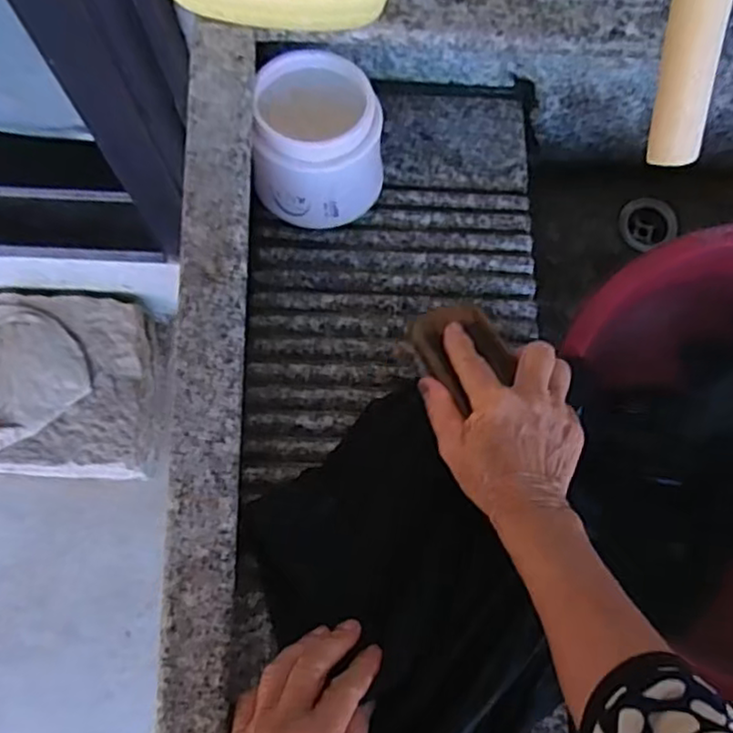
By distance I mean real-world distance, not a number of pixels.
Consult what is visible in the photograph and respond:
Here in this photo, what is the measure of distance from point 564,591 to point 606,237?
434mm

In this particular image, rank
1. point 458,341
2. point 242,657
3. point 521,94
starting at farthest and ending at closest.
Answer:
point 521,94 > point 458,341 > point 242,657

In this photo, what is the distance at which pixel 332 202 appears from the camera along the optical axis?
523 millimetres

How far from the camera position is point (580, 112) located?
2.088 ft

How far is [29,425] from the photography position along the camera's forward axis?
3.484ft

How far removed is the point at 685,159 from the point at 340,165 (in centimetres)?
25.1

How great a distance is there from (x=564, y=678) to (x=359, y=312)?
0.296 meters

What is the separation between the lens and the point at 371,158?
524 mm

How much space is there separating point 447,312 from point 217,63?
220mm

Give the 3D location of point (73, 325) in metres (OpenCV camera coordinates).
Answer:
(-0.451, -0.052, 1.110)

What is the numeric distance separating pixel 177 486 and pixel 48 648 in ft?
3.050

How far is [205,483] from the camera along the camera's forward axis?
0.400 m

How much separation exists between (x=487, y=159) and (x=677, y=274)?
0.180 m

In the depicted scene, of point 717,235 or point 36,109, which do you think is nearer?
point 717,235

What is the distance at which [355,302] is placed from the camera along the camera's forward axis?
52.4 cm

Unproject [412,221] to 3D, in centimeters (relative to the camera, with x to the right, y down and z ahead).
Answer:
(3.8, -10.9, 55.8)

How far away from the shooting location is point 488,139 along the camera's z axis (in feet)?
1.947

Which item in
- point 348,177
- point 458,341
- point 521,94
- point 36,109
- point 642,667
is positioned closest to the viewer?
point 642,667

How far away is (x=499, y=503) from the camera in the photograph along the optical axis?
393 millimetres

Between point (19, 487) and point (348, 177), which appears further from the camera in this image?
point (19, 487)

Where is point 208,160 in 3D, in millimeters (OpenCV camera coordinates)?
(-99, -126, 466)

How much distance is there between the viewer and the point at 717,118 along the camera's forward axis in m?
0.630

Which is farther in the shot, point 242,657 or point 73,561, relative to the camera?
point 73,561
